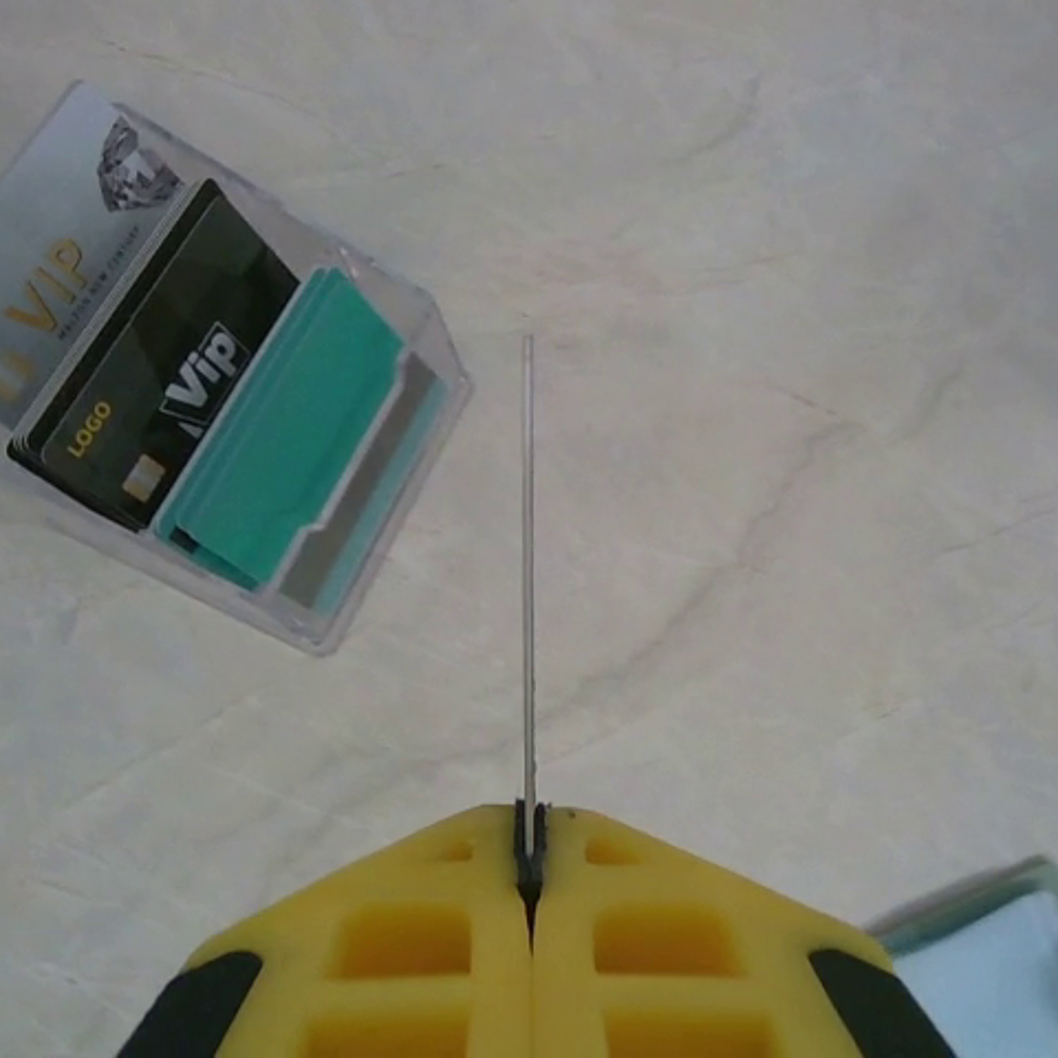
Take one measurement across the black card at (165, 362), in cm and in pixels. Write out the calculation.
Real span ≈ 8.6 cm
Edge pixels: (71, 494), (257, 234)
Span in the image = sqrt((257 - 71)^2 + (494 - 234)^2) = 320 px
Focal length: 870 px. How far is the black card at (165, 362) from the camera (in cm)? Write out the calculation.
Depth = focal length * real span / span in the image = 870 * 8.6 / 320 = 23.4 cm
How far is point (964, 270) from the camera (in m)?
0.346
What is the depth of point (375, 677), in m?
0.270
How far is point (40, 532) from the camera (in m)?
0.262
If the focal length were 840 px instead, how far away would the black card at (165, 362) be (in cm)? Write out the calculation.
Depth = focal length * real span / span in the image = 840 * 8.6 / 320 = 22.6 cm
